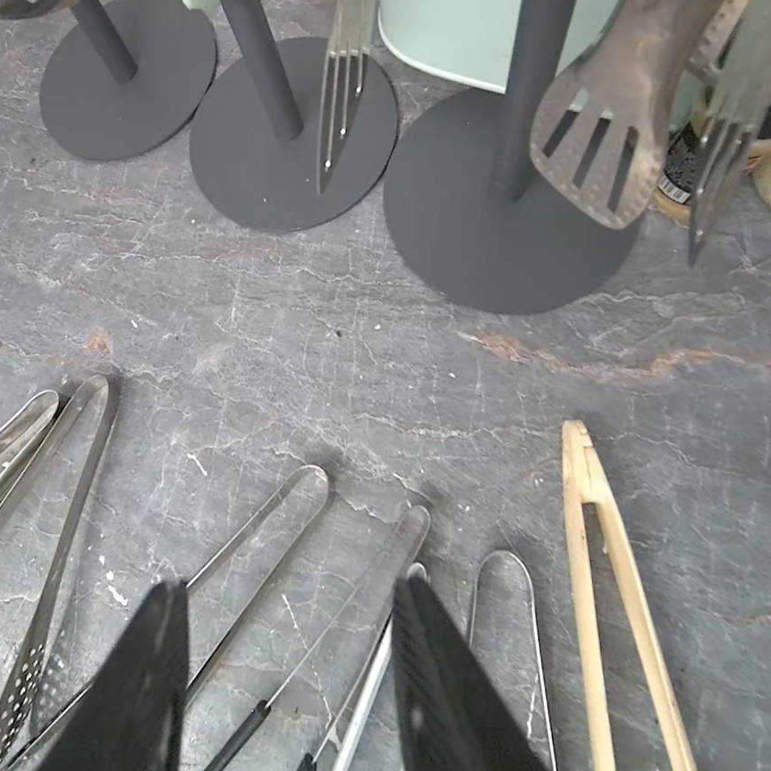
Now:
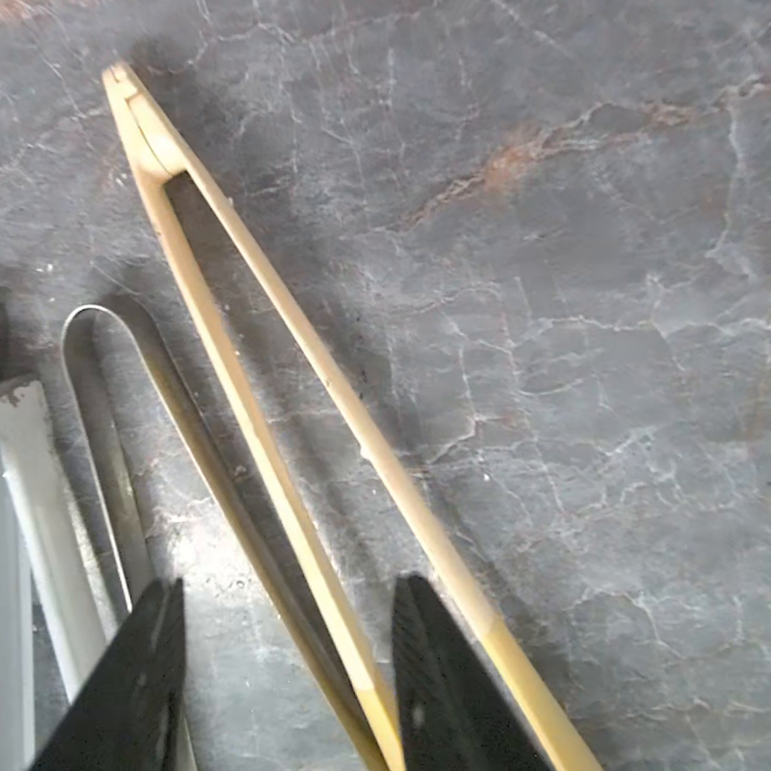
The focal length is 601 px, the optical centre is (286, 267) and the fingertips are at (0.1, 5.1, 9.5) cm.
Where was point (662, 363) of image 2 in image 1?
out of view
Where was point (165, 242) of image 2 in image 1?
[572, 541]
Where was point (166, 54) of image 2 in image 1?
[597, 425]
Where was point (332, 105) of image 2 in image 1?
[703, 515]
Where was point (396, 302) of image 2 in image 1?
[715, 674]
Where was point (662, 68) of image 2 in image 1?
out of view
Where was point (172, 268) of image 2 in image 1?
[566, 558]
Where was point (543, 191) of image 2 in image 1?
out of view
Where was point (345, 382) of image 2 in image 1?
[673, 713]
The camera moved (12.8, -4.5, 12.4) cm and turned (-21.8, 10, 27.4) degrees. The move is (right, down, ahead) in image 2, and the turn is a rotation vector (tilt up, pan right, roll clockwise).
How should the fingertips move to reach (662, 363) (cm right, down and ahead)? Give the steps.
In image 1: out of view, so can't triangulate
Estimated depth ≈ 17.6 cm
Right of the camera ≈ 11.0 cm
Down from the camera ≈ 2.6 cm
From the fingertips = (right, down, depth) − fingertips = (11.0, 2.6, 17.6) − (0.1, 5.1, 9.5) = (10.9, -2.5, 8.1) cm
Is that point where the fingertips would close? no
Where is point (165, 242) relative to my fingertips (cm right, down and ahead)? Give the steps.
In image 1: (572, 541)
Lens distortion: small
With the camera's turn undone = (572, 541) rotated by (21.8, -10, -27.4) degrees = (474, 177)
Disparity in x = 474 − 165 = 309 px
Pixels from centre = 474 − 286 = 188 px
Depth = (focal length × move right − pixels from centre × move ahead) ÷ disparity = (601 × 12.8 − 188 × 12.4) ÷ 309 = (7692.8 − 2331.2) ÷ 309 = 5361.6 ÷ 309 = 17.4 cm
Right of the camera = (x − centre x) × depth ÷ focal length = (165 − 286) × 17.4 ÷ 601 = -3.5 cm
Down from the camera = (y − centre y) × depth ÷ focal length = (242 − 267) × 17.4 ÷ 601 = -0.7 cm
From the fingertips = (right, down, depth) − fingertips = (-3.5, -0.7, 17.4) − (0.1, 5.1, 9.5) = (-3.6, -5.8, 7.9) cm
Is that point where the fingertips would close? no
